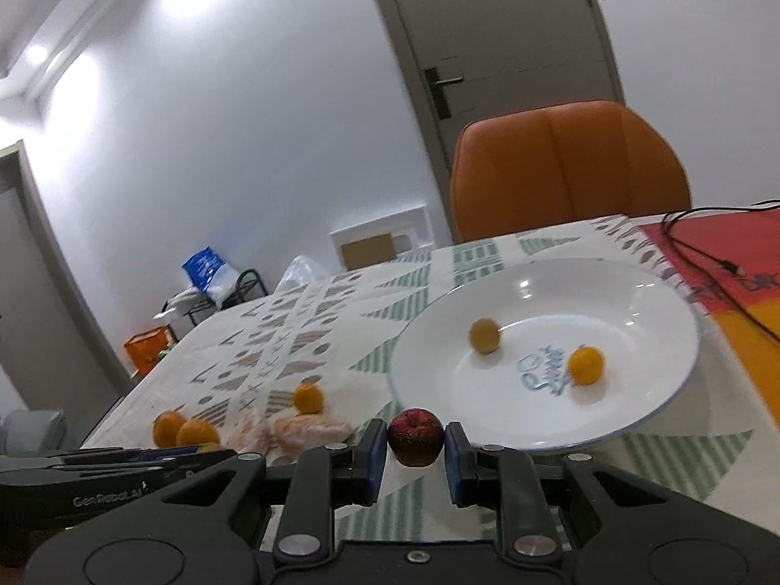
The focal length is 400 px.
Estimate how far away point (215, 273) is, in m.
1.816
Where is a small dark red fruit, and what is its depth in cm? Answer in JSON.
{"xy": [415, 437], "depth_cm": 12.8}
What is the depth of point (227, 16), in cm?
125.9
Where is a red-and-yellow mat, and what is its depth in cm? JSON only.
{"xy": [757, 280], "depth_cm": 27.3}
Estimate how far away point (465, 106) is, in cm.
142.9
